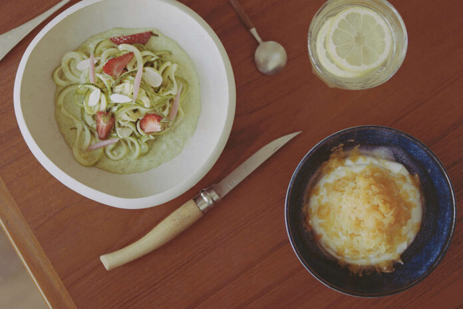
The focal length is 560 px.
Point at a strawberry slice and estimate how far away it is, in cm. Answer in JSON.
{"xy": [132, 38], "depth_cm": 52.5}
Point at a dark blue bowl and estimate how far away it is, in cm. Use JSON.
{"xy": [423, 240], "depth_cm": 51.3}
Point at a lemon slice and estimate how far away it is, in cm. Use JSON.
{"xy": [359, 40], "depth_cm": 52.0}
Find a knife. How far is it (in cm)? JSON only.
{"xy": [191, 209], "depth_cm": 51.0}
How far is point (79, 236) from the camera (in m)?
0.53
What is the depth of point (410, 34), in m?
0.53
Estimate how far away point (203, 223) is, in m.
0.53
